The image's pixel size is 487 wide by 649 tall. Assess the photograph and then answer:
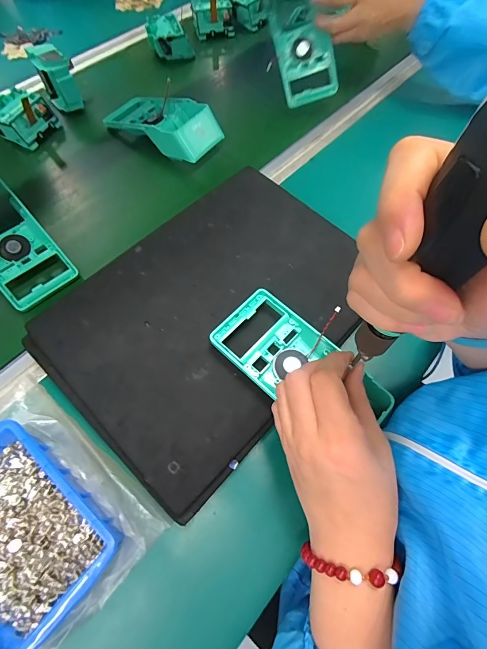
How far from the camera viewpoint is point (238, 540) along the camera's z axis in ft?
1.15

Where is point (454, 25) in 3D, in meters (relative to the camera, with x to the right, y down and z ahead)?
(0.292, -0.413, 0.462)

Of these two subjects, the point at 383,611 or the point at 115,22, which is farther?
the point at 115,22

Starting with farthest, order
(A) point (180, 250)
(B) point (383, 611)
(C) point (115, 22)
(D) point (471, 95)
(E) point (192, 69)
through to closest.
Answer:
(C) point (115, 22), (E) point (192, 69), (D) point (471, 95), (A) point (180, 250), (B) point (383, 611)

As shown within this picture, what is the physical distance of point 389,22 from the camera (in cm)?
49.2

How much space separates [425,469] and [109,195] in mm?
513

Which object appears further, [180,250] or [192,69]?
[192,69]

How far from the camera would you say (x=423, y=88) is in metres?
0.58

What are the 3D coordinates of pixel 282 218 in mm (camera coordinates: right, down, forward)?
(49, -134, 424)

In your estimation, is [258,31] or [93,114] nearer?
[93,114]

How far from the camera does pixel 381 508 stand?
221mm

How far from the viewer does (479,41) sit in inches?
18.59

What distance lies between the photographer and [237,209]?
0.42 meters

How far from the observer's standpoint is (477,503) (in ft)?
0.71

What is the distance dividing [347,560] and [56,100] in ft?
2.37

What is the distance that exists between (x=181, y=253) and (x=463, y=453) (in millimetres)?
329

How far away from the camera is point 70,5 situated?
2.336ft

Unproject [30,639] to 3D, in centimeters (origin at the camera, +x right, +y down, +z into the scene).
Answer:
(-15.1, 22.4, 23.7)

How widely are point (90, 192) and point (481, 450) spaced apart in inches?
21.85

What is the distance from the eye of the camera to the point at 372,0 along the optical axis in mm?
477

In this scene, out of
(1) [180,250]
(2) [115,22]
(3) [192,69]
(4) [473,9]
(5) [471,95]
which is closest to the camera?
(1) [180,250]

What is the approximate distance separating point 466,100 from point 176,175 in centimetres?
48.6
